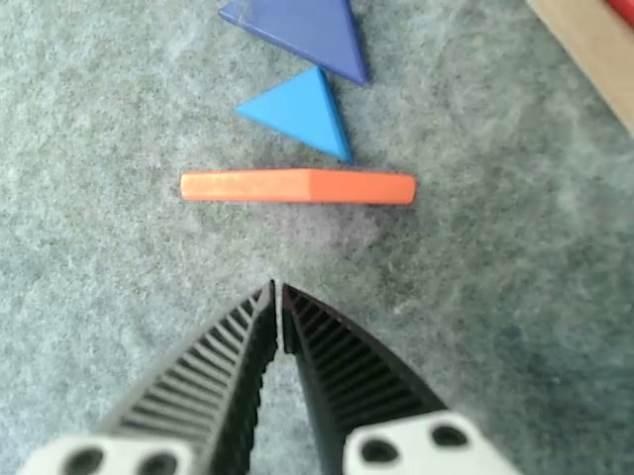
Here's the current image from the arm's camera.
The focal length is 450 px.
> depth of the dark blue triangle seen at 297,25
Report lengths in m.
0.167
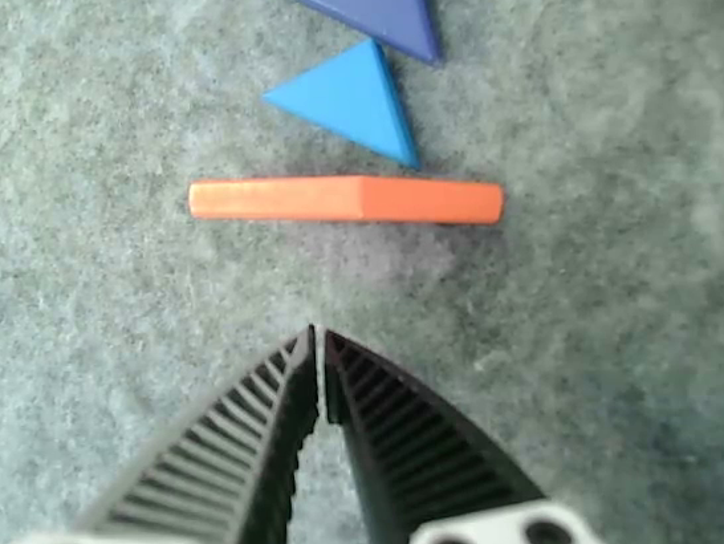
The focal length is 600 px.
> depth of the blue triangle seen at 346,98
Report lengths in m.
0.166
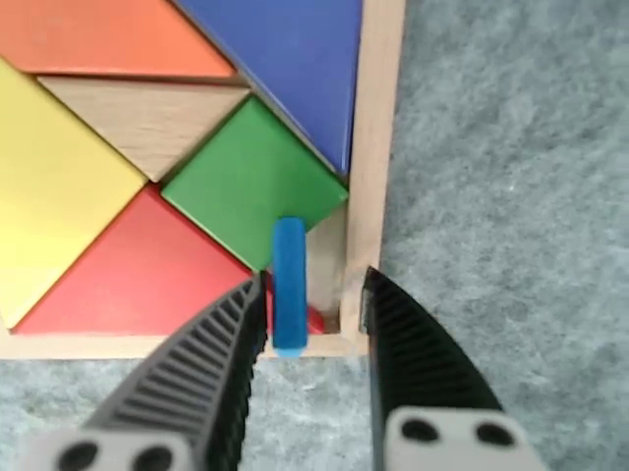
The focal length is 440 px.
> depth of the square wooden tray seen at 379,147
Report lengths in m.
0.114
